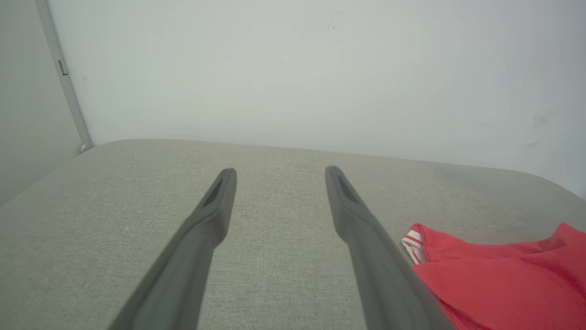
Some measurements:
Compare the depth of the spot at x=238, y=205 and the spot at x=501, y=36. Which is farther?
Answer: The spot at x=501, y=36 is further away.
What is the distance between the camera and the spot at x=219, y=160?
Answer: Roughly 41.5 cm from the viewpoint.
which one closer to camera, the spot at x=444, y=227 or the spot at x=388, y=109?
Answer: The nearer one is the spot at x=444, y=227.
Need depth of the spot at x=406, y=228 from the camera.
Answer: Around 30.3 cm.
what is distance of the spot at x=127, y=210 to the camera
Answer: Estimated at 27.9 cm.
